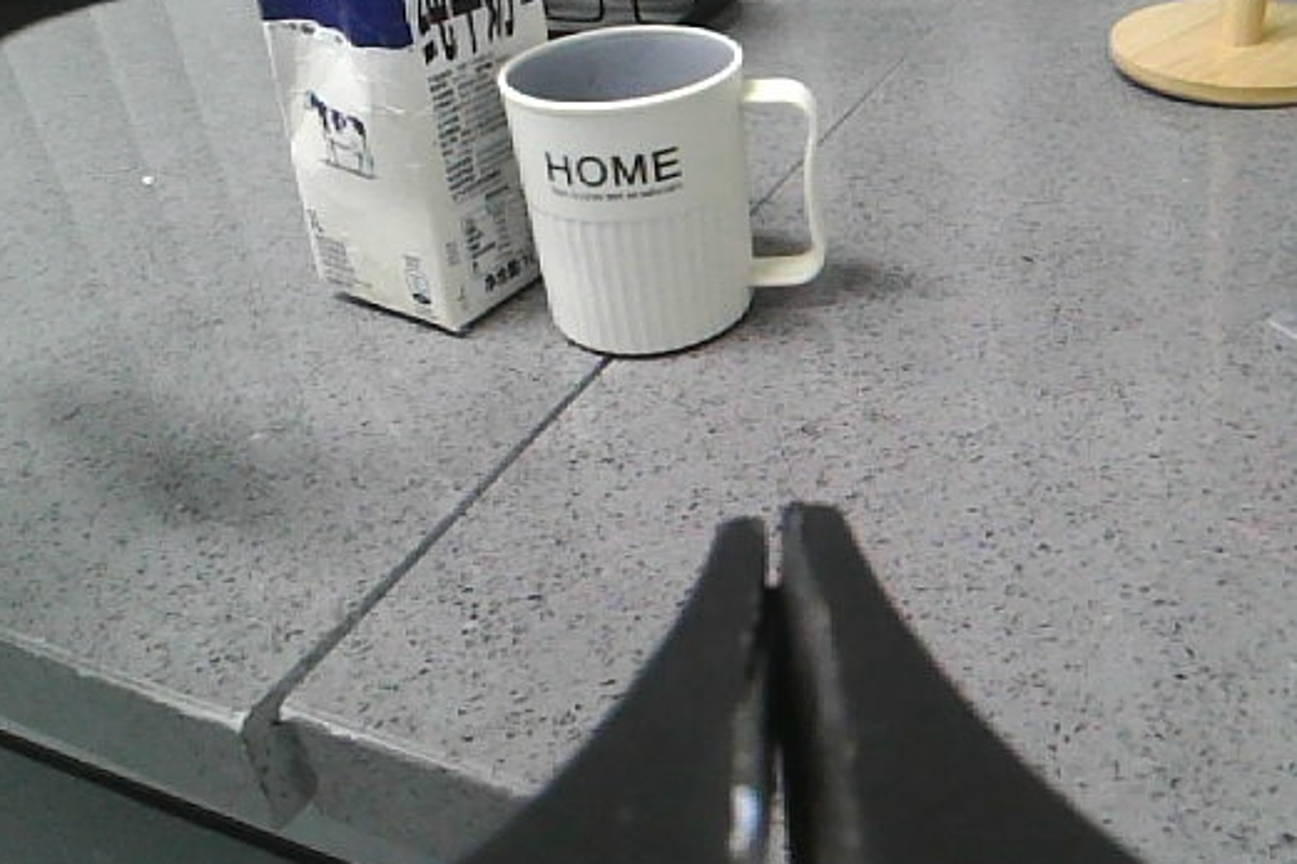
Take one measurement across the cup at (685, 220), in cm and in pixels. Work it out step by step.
True span: about 11.5 cm
Endpoints: (641, 25), (711, 336)
Span in pixels = sqrt((711 - 641)^2 + (336 - 25)^2) = 319 px
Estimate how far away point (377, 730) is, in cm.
30.0
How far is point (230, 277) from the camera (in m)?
0.517
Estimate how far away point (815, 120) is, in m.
0.419
